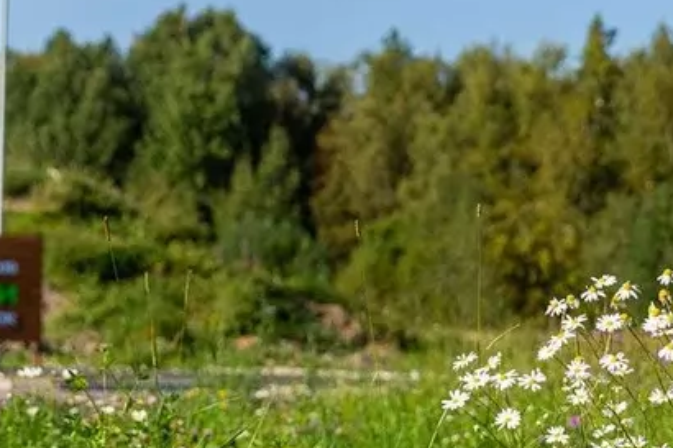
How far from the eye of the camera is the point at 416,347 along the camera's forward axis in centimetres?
1921

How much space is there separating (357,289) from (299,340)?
662cm

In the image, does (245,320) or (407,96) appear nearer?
(245,320)

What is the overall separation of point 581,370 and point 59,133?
4045cm

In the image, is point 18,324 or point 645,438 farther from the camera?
point 18,324

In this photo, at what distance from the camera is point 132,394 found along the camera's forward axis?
17.7 ft

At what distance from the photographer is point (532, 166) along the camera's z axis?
43.8 metres

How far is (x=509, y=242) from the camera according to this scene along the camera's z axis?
39.8 metres

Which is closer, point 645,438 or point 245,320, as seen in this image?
point 645,438

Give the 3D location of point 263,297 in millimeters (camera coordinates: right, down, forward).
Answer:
(-966, 971, 21678)

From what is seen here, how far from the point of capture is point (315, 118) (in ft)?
160

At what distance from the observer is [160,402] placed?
5.16 m

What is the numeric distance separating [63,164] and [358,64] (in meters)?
10.8

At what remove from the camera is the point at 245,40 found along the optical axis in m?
45.9

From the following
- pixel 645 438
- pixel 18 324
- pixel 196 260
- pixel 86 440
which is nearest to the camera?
pixel 645 438

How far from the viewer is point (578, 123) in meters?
41.8

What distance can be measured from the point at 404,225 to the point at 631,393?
120 ft

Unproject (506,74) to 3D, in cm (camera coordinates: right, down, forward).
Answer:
(469, -412, 4493)

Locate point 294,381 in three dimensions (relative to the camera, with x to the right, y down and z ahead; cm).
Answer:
(-25, 93, 976)

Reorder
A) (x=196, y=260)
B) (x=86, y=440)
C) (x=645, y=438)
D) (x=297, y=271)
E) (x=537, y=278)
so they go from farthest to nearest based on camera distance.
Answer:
(x=537, y=278) > (x=297, y=271) > (x=196, y=260) > (x=86, y=440) > (x=645, y=438)

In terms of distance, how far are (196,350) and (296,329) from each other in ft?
22.4

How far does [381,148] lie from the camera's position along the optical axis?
44604mm

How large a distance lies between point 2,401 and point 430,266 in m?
31.1
